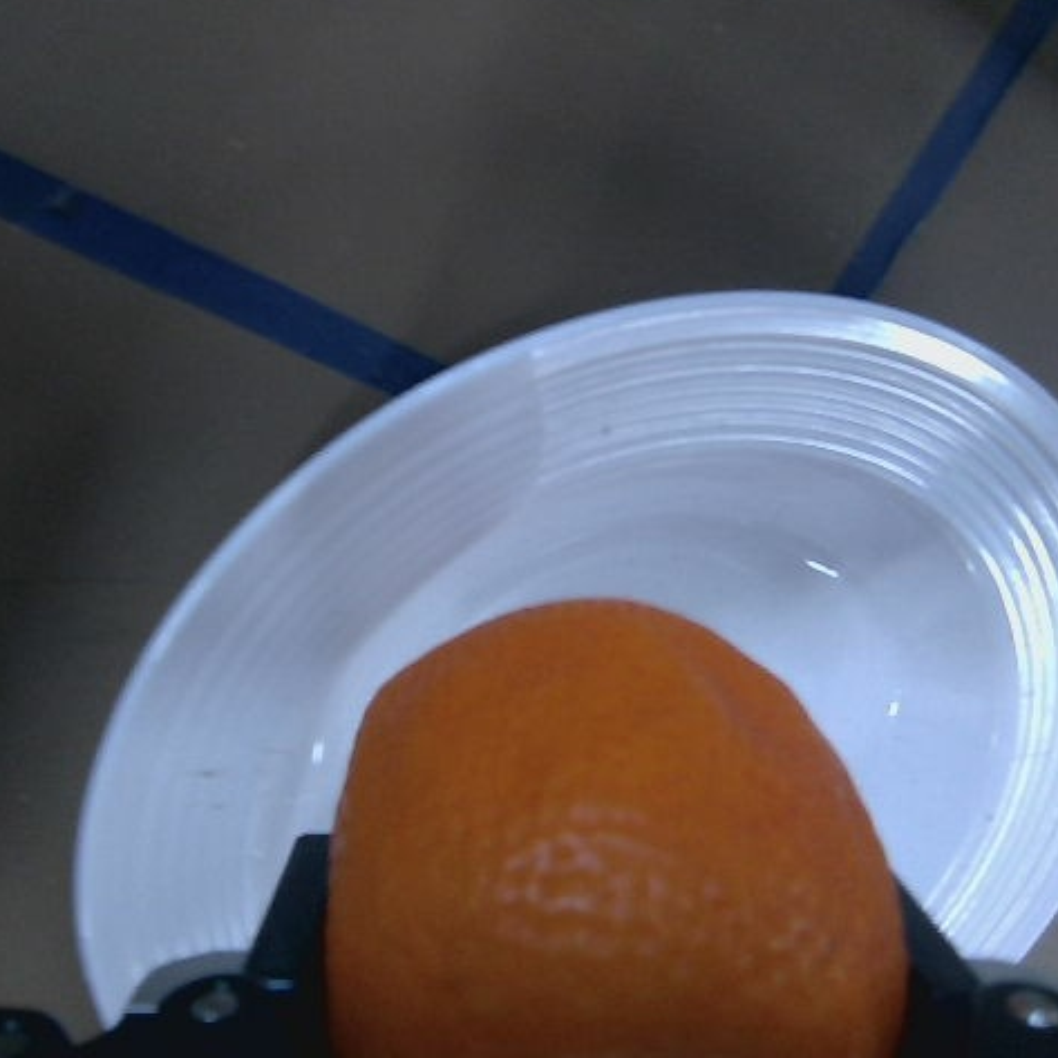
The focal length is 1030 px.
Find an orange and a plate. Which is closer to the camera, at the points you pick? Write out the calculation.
Orange: at (607, 846), depth: about 10.6 cm
Plate: at (815, 475), depth: about 19.8 cm
Depths: 10.6 < 19.8
Answer: orange
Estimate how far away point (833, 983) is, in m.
0.11
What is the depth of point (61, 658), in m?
0.19
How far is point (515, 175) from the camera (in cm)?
17.8
